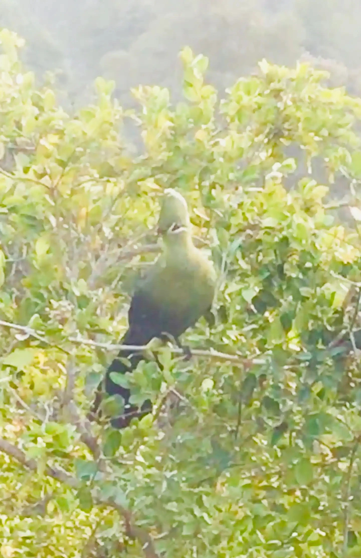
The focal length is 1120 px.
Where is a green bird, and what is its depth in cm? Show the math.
Pixel: (164, 298)
Opposite edges: (119, 427), (186, 203)
Apparent span = sqrt((186 - 119)^2 + (427 - 203)^2) = 234 px
Real span ≈ 40.0 cm
Distance = focal length * real span / apparent span = 1120 * 40.0 / 234 = 191.5 cm
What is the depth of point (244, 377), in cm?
183.4
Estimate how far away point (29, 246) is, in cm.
214.4
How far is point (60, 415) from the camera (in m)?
2.094
